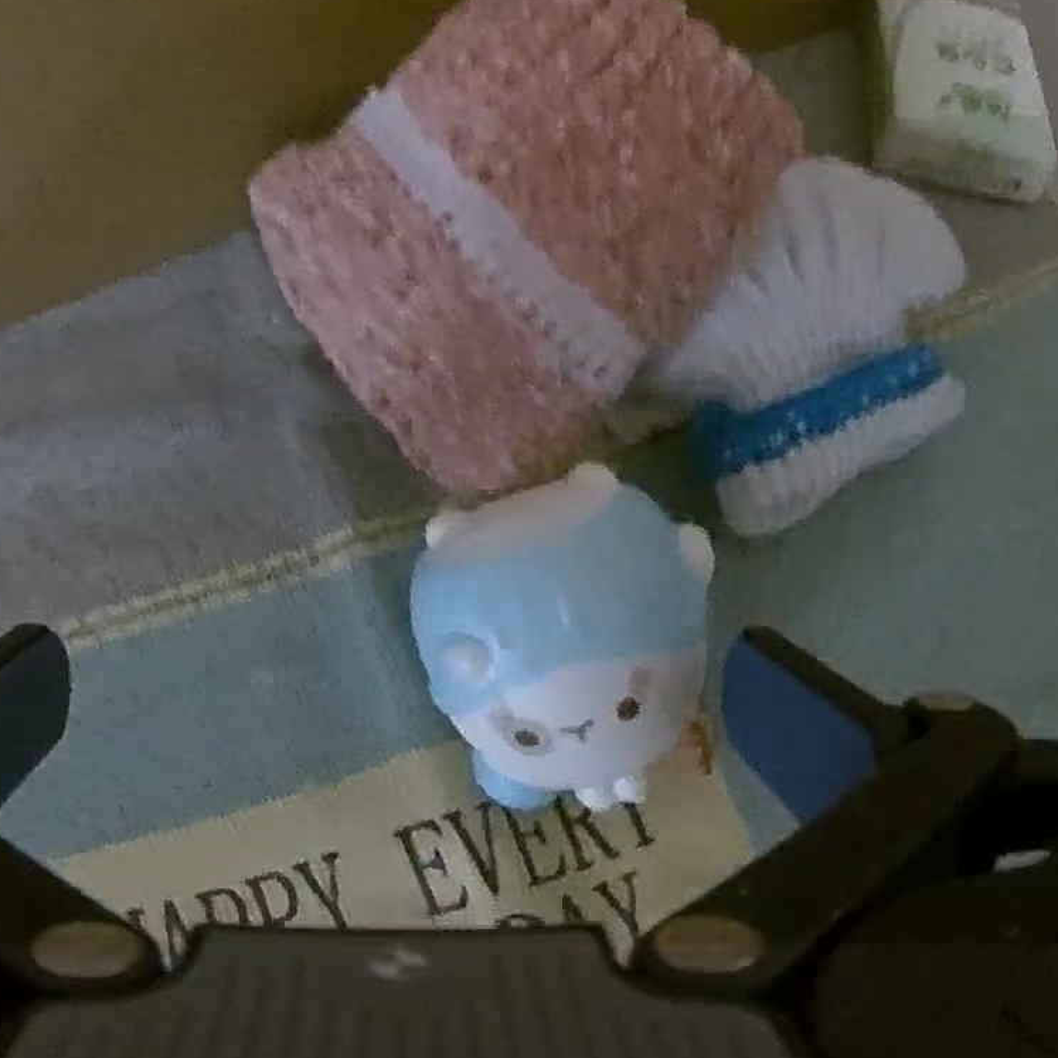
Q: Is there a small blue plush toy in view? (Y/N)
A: Y
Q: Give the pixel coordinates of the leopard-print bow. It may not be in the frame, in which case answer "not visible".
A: not visible
